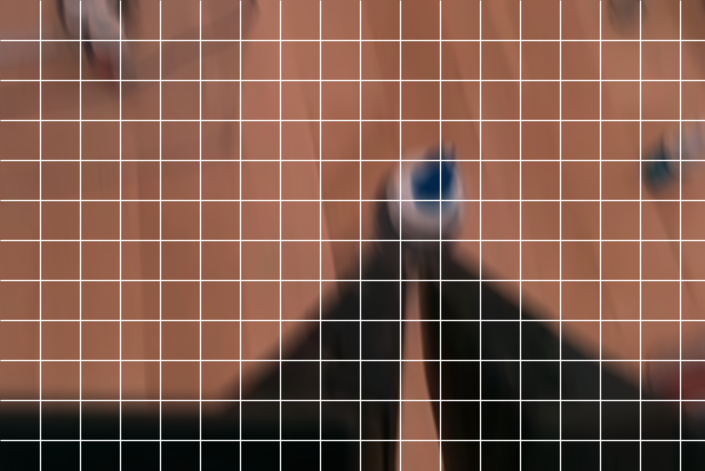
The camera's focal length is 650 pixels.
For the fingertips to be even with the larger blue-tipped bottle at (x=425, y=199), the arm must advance 0.123m.
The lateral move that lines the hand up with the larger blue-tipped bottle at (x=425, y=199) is 0.017m right.
